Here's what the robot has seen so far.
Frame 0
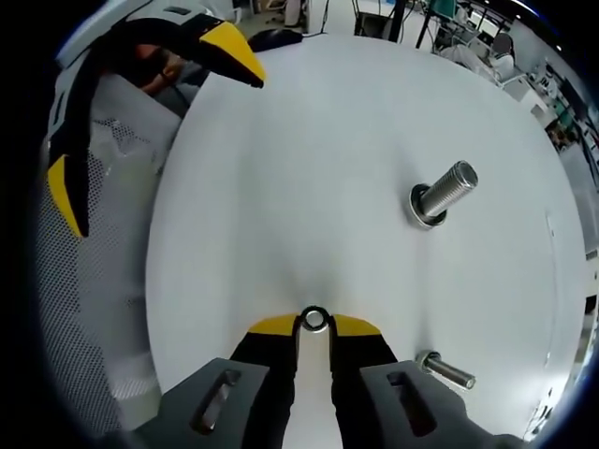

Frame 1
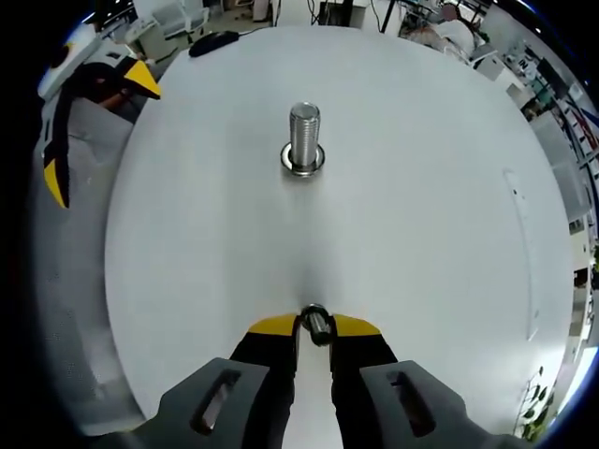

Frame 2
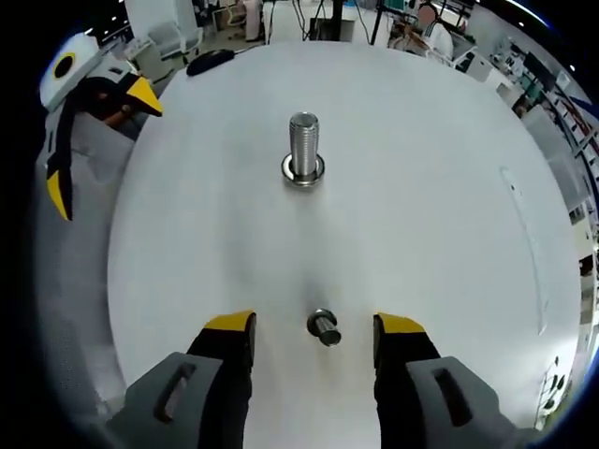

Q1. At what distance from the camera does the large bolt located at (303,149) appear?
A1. About 12.9 cm

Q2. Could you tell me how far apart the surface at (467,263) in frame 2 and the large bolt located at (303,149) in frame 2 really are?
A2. About 18.6 cm

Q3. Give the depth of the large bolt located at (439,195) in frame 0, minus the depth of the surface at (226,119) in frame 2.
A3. -10.1 cm

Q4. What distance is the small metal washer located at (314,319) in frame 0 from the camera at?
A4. About 12.2 cm

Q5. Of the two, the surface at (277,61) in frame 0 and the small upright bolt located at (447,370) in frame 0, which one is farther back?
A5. The surface at (277,61) in frame 0

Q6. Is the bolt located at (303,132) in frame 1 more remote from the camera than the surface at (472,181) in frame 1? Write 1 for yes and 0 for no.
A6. 0

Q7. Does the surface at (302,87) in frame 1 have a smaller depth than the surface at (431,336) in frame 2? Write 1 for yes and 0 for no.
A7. 0

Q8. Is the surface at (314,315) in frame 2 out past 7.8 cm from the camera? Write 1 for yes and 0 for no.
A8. 1

